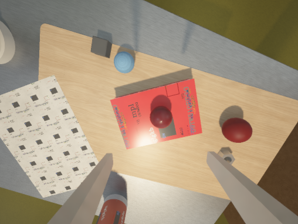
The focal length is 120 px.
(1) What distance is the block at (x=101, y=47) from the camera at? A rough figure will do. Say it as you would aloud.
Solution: Twenty-two centimetres
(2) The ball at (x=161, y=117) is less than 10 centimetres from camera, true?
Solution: No
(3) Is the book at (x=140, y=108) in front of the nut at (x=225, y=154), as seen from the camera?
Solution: Yes
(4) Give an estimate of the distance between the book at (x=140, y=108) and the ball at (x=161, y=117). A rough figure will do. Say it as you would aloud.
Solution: Six centimetres
